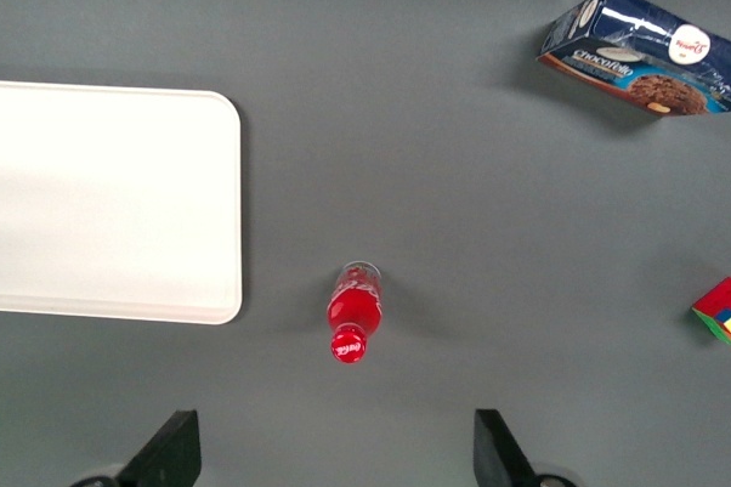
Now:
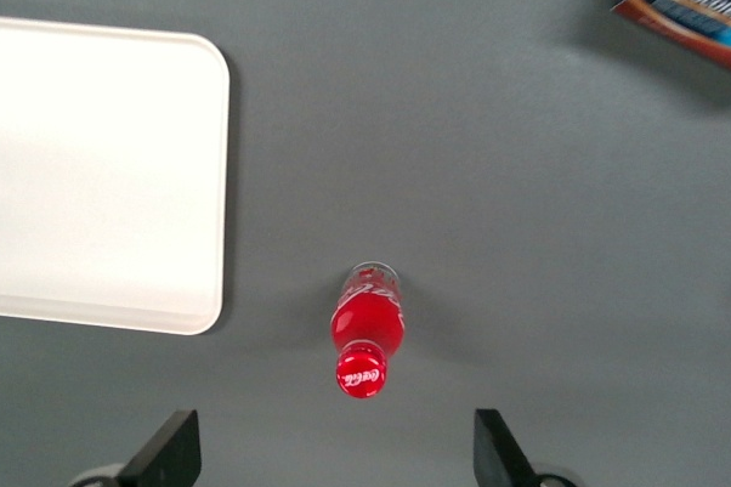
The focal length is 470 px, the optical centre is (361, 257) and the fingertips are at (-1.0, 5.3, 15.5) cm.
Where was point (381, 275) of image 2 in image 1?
[365, 272]
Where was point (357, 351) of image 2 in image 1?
[345, 330]
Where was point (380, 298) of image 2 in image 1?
[362, 291]
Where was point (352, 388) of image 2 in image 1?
[343, 356]
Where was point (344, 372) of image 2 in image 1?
[336, 345]
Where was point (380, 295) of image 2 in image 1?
[362, 290]
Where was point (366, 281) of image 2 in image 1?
[352, 278]
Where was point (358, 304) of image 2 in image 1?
[346, 296]
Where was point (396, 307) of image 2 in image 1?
[375, 298]
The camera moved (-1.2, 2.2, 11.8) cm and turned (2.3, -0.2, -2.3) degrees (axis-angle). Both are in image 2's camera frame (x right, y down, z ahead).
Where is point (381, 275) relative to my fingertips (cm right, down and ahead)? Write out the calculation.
Match in image 1: (365, 272)
Lens distortion: small
Without the rotation = (365, 272) rotated by (-2.3, 0.2, 2.3) degrees = (366, 291)
Disparity in y = 291 - 275 = 16 px
Pixels from centre = 291 - 257 = 34 px
Depth = (focal length * move down - pixels from centre * move ahead) / disparity = (470 * 2.2 - 34 * 11.8) / 16 = (1034 - 401.2) / 16 = 632.8 / 16 = 39.5 cm
Right of the camera = (x - centre x) * depth / focal length = (381 - 361) * 39.5 / 470 = 1.7 cm
Down from the camera = (y - centre y) * depth / focal length = (275 - 257) * 39.5 / 470 = 1.5 cm
Offset = (right, down, depth) - fingertips = (1.7, 1.5, 39.5) - (-1.0, 5.3, 15.5) = (2.7, -3.8, 24.0) cm
Between the fingers? no
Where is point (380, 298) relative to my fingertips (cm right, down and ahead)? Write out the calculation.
Match in image 1: (362, 291)
Lens distortion: small
Without the rotation = (362, 291) rotated by (-2.3, 0.2, 2.3) degrees = (362, 310)
Disparity in x = 362 - 380 = -18 px
Pixels from centre = 362 - 361 = 1 px
Depth = (focal length * move right - pixels from centre * move ahead) / disparity = (470 * (-1.2) - 1 * 11.8) / (-18) = (-564 - 11.8) / (-18) = -575.8 / (-18) = 32.0 cm
Right of the camera = (x - centre x) * depth / focal length = (380 - 361) * 32.0 / 470 = 1.3 cm
Down from the camera = (y - centre y) * depth / focal length = (298 - 257) * 32.0 / 470 = 2.8 cm
Offset = (right, down, depth) - fingertips = (1.3, 2.8, 32.0) - (-1.0, 5.3, 15.5) = (2.3, -2.5, 16.5) cm
Between the fingers? no
